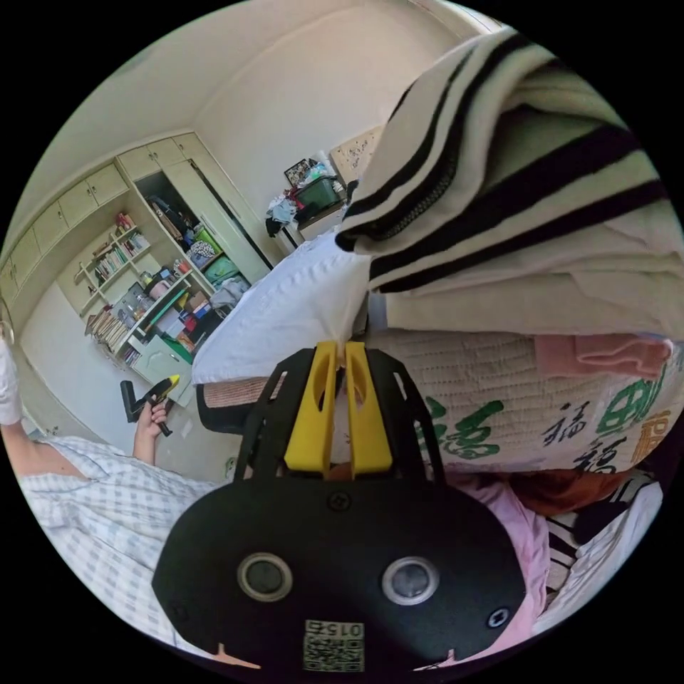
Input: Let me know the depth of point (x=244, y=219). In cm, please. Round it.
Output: That's 266 centimetres.
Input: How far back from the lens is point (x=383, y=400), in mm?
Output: Roughly 80 millimetres from the viewpoint.
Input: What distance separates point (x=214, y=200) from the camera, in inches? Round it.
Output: Roughly 86 inches from the viewpoint.
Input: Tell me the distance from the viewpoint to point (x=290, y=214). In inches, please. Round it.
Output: The camera is 86 inches from point (x=290, y=214).
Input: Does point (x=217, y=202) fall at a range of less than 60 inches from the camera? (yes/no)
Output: no
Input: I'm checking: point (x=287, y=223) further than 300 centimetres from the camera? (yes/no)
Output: no
